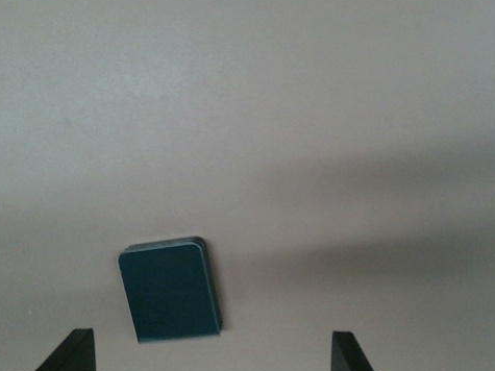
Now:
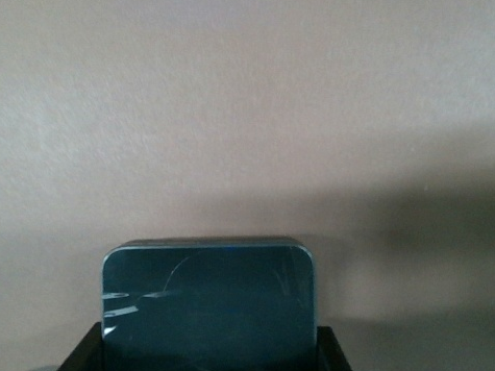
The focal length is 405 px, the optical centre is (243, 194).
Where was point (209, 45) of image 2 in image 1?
out of view
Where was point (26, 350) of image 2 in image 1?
[464, 174]
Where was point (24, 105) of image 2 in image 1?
[471, 35]
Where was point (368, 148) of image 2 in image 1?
out of view
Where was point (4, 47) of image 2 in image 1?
[461, 2]
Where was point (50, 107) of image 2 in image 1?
[487, 35]
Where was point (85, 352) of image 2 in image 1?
on the gripper
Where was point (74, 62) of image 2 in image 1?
out of view
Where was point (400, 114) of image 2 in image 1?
out of view
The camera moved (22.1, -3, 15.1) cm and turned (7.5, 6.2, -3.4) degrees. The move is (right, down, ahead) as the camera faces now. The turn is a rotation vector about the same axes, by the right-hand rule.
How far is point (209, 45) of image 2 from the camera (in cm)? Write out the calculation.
In image 1: out of view, so can't triangulate
Estimated depth: about 15.6 cm
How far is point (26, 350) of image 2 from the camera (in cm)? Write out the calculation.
In image 1: (464, 174)
Lens distortion: small
Corrected for the turn = (464, 174) rotated by (-7.5, -6.2, 3.4) degrees = (410, 238)
Parallax in x = 410 - 26 = 384 px
Pixels from centre = 410 - 243 = 167 px
Depth = (focal length * move right - pixels from centre * move ahead) / parallax = (405 * 22.1 - 167 * 15.1) / 384 = (8950.5 - 2521.7) / 384 = 6428.8 / 384 = 16.7 cm
